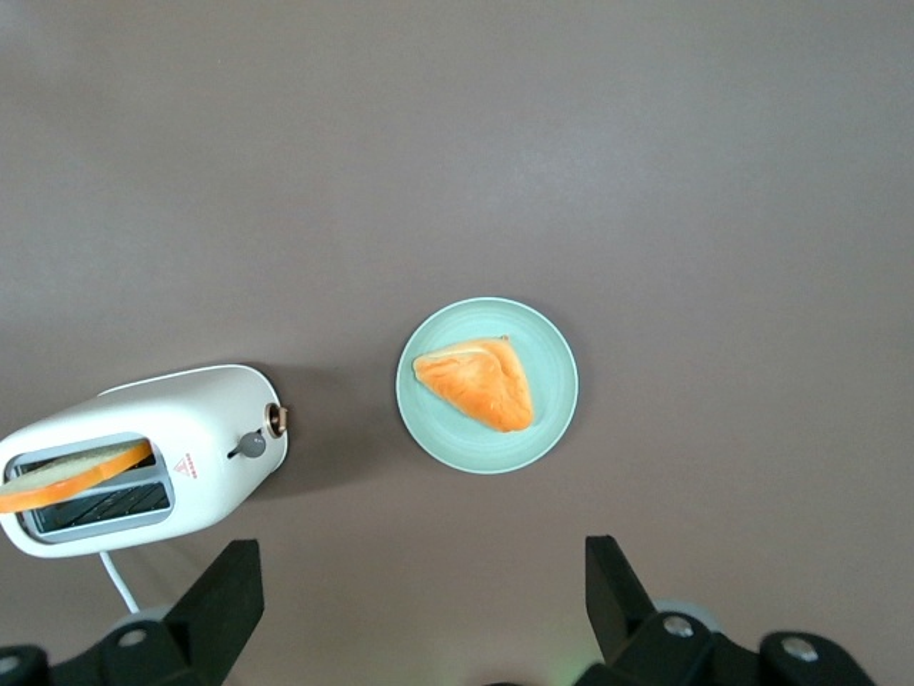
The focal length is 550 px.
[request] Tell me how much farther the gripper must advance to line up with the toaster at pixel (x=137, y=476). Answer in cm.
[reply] For the fingertips to be even with the toaster at pixel (x=137, y=476), the arm must advance 32.3 cm.
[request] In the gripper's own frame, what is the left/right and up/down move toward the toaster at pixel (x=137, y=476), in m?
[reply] The alignment correction needed for the toaster at pixel (x=137, y=476) in the gripper's own frame is 0.285 m left and 0.108 m down.
